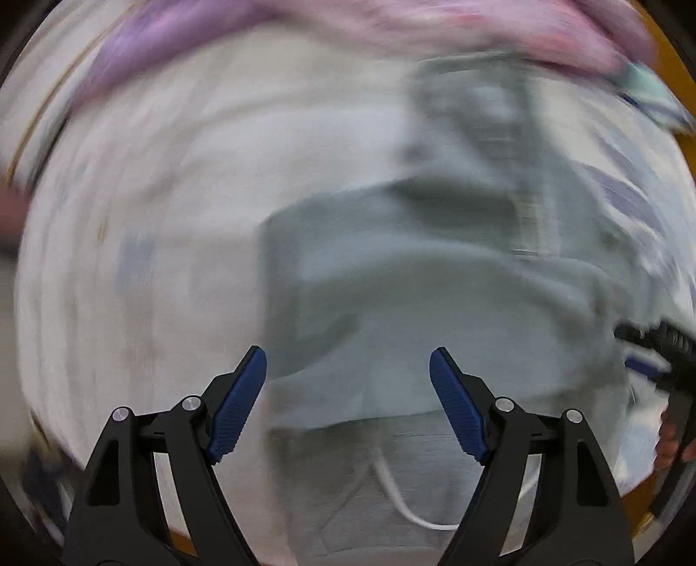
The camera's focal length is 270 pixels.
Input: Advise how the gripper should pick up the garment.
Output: Pinch a loose fold or edge of the fabric between the fingers and lift it slowly so it doesn't snag or drag the bedding.
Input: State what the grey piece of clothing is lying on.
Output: It is lying on a light-coloured bed sheet.
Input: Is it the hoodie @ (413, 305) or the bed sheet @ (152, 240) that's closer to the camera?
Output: Of the hoodie @ (413, 305) and the bed sheet @ (152, 240), the lower depth value goes to the hoodie.
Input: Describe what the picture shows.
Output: A wide-angle, slightly blurry view shows a gripper with two black fingers and blue pads above a grey garment with a pale drawstring, spread out on a light-coloured sheet with pink and purple fabric at the top.
